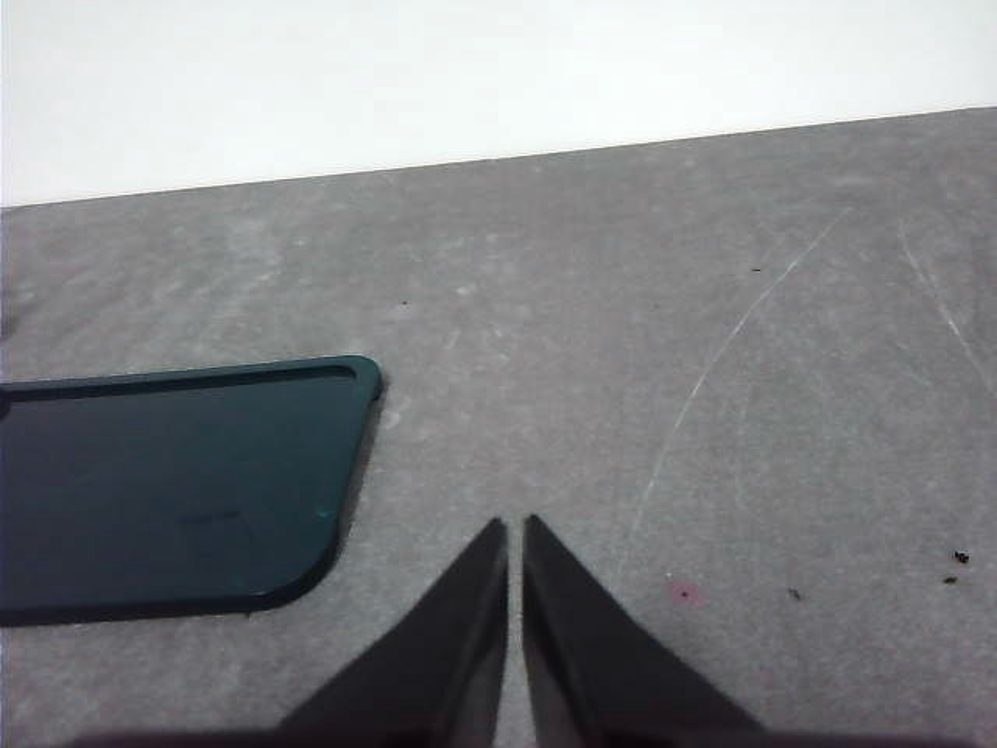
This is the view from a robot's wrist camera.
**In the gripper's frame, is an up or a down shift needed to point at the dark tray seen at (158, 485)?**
Down.

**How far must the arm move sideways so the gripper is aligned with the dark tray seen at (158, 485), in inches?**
Left: 6.3 in.

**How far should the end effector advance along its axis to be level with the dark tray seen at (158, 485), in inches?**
7.0 in.

